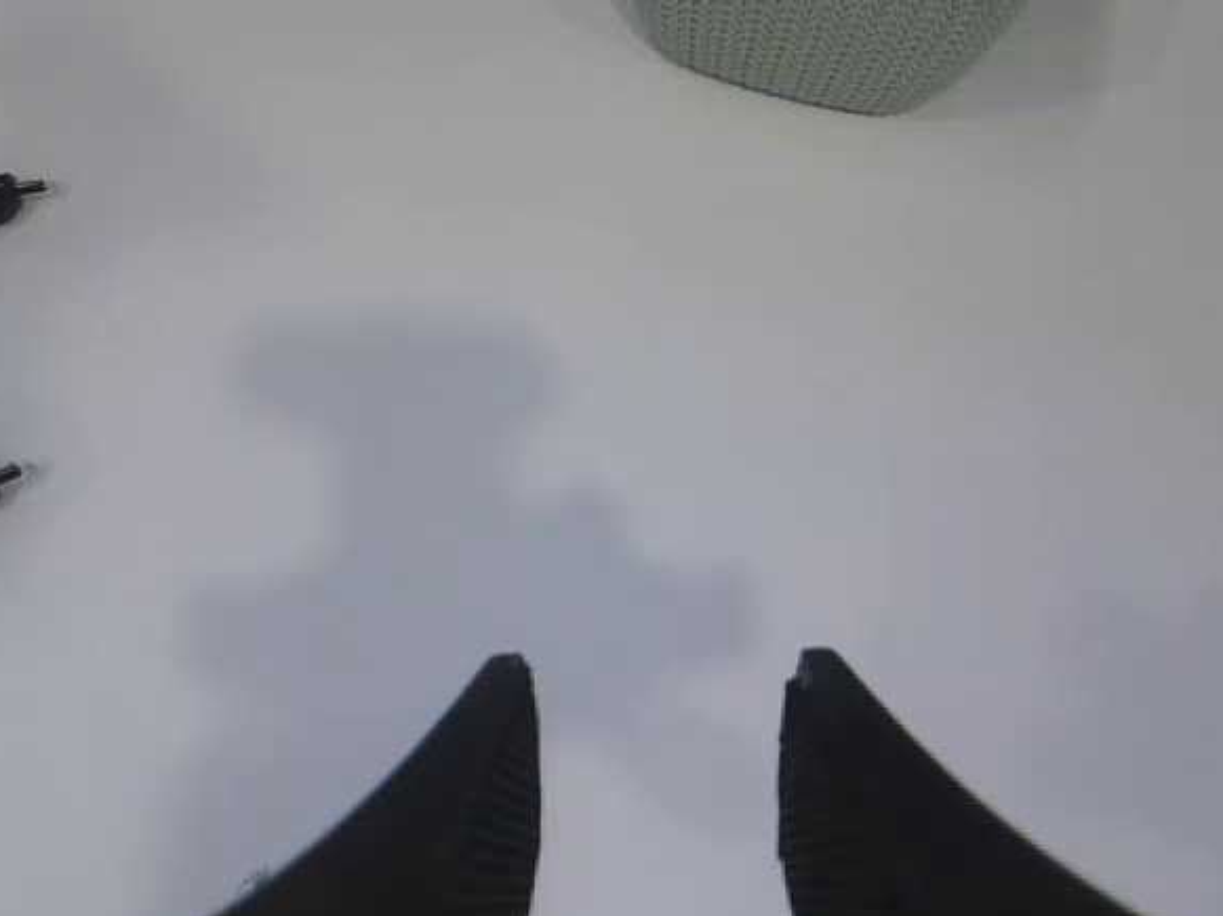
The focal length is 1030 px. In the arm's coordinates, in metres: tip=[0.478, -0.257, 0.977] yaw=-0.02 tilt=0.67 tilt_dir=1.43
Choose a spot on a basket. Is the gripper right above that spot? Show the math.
Basket: pixel (830, 43)
Where the gripper would land: (584, 705)
Gap right in the picture ≈ 0.080 m
Gap up in the picture ≈ 0.216 m
Picture right, in the arm's axes = (cos(yaw), sin(yaw)) = (cos(-0.02), sin(-0.02)) = (1.000, -0.020)
Picture up, in the arm's axes = (-sin(yaw), cos(yaw)) = (0.020, 1.000)
Move = gap right × picture right + gap up × picture up = 0.080 × (1.000, -0.020) + 0.216 × (0.020, 1.000) = (0.084, 0.214) m
Target = tip + move = (0.478, -0.257) + (0.084, 0.214) = (0.562, -0.043) m
Length of the move = √(0.084² + 0.214²) = 0.230 m
Lined up (within 0.02 m)? 0.230 ≥ 0.02, so no
